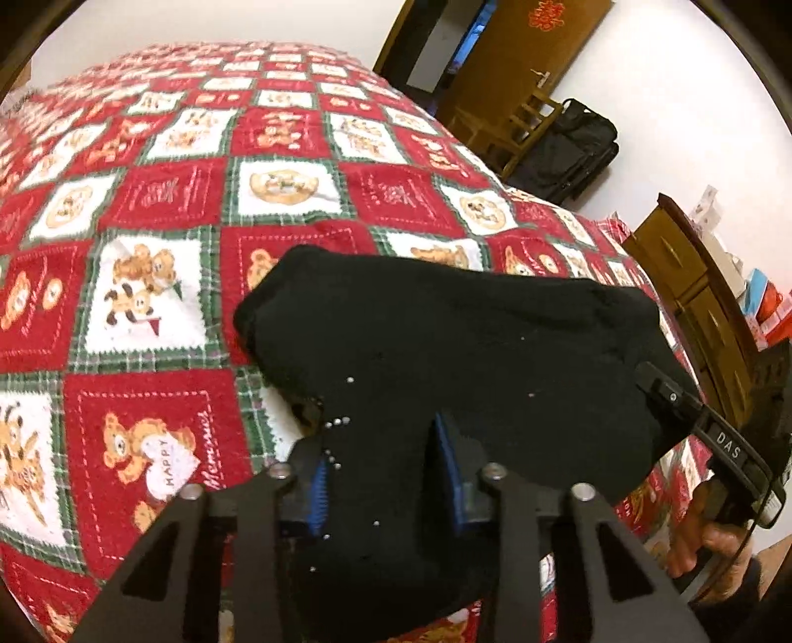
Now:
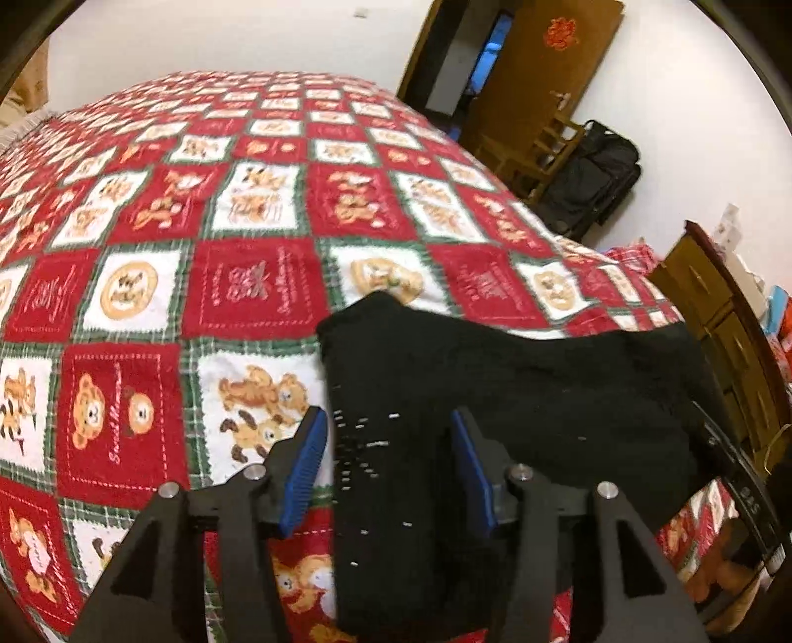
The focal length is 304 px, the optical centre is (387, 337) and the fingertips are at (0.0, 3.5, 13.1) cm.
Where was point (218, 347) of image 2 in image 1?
[117, 233]
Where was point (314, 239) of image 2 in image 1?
[229, 158]
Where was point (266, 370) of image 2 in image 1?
[148, 246]
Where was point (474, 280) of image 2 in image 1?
[382, 189]
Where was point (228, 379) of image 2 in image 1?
[121, 259]
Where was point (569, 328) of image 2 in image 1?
[492, 241]
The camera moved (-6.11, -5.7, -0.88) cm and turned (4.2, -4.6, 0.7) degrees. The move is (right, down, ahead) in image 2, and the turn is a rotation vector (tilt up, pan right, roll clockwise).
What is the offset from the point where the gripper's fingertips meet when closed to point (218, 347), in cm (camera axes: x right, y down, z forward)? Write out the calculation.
Match in image 1: (117, 233)
Lens distortion: too large to triangulate
Depth ≈ 15.5 cm
Right of the camera ≈ -9.7 cm
Down from the camera ≈ 0.6 cm
From the fingertips = (right, down, depth) - fingertips = (-9.7, 0.6, 15.5) - (0.0, 3.5, 13.1) = (-9.7, -2.9, 2.4) cm
Between the fingers? no
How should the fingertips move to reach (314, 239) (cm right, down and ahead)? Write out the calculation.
Match in image 1: (229, 158)
Lens distortion: too large to triangulate
Depth ≈ 22.7 cm
Right of the camera ≈ -5.8 cm
Down from the camera ≈ -7.8 cm
From the fingertips = (right, down, depth) - fingertips = (-5.8, -7.8, 22.7) - (0.0, 3.5, 13.1) = (-5.8, -11.3, 9.6) cm
Between the fingers? no
